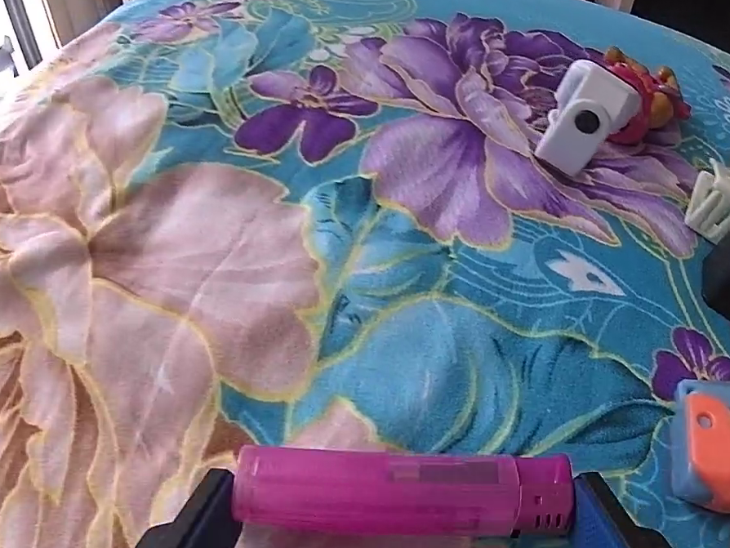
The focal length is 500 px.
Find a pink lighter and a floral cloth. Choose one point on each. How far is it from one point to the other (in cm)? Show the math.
Pink lighter: pixel (337, 492), depth ≈ 10.8 cm
Floral cloth: pixel (269, 207), depth ≈ 18.0 cm
Difference in the image plane ≈ 9.1 cm
Depth difference = 18.0 - 10.8 = 7.2 cm
Total distance = √(difference in the image plane² + depth difference²) = √(9.1² + 7.2²) = 11.6 cm
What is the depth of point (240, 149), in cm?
19.6
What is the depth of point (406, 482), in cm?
11.0
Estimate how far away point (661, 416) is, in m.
0.15
